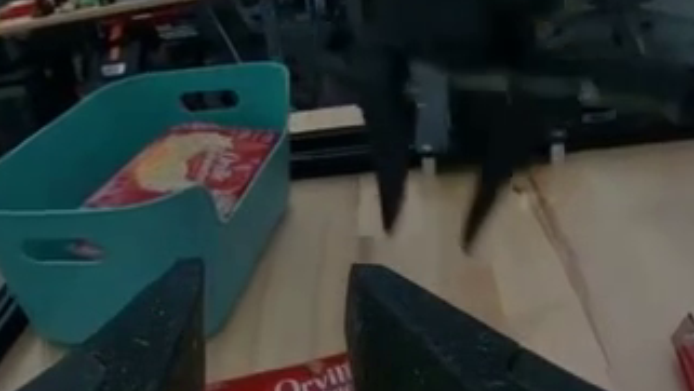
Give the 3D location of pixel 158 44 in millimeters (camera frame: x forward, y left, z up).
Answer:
(2915, 811, 653)

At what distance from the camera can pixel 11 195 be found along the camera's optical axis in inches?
18.64

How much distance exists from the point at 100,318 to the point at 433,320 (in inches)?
15.50

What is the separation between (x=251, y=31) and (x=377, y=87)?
3047 millimetres

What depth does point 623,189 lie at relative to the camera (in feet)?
1.91

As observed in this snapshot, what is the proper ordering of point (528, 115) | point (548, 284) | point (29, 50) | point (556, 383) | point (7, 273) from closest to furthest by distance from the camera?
point (556, 383) < point (528, 115) < point (7, 273) < point (548, 284) < point (29, 50)

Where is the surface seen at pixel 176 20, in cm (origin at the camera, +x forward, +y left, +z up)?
(301.5, 76.0, 77.9)

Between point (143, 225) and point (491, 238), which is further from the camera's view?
point (491, 238)

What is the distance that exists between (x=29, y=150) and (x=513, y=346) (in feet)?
1.59

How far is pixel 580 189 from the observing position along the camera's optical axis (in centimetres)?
59.1

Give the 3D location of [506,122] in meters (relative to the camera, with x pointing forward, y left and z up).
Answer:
(0.320, -0.067, 0.032)

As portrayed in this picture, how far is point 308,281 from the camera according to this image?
514mm

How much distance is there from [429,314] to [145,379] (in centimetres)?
3.6

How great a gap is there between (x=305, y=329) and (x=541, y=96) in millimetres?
227

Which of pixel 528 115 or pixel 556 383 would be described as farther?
pixel 528 115

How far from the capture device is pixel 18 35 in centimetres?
262.6

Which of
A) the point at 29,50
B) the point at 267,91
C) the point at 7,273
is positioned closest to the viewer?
the point at 7,273

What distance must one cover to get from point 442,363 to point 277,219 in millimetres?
508

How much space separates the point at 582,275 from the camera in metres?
0.49

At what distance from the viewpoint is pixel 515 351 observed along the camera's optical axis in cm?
7.9

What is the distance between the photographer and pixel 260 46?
326.0cm

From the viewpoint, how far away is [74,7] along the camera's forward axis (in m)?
2.69
